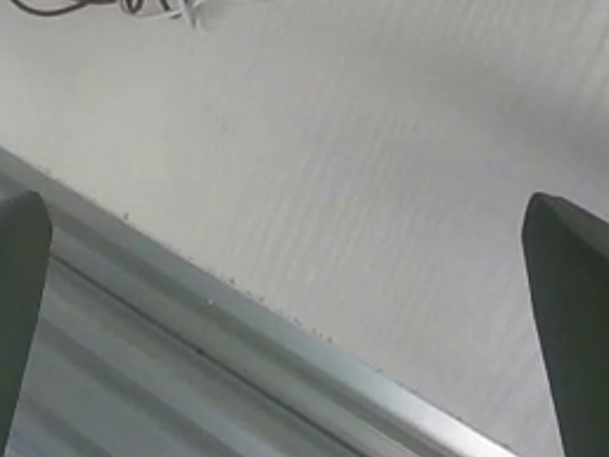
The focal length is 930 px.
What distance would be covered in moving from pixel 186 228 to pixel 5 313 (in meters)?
0.176

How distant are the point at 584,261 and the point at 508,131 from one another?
0.136m

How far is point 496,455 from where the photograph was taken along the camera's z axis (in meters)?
0.275

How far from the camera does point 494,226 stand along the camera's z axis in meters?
0.262

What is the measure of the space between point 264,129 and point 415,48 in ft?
0.181

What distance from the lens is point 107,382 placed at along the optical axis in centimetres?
33.4

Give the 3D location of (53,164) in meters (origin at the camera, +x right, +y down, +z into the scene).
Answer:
(-0.088, -0.024, 0.329)

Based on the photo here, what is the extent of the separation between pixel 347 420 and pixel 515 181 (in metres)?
0.092

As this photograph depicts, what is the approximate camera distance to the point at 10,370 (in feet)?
0.451

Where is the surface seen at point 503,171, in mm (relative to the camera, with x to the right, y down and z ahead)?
(55, -17, 258)

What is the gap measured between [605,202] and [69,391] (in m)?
0.198

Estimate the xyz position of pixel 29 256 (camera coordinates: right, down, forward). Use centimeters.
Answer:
(-4.2, 0.4, 14.4)

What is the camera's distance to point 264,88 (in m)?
0.286

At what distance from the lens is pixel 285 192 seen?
0.289 m

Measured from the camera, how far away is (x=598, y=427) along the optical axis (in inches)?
4.77

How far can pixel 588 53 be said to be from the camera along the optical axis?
0.794 feet

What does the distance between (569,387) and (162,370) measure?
0.685 ft

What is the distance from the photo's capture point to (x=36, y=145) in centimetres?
33.1
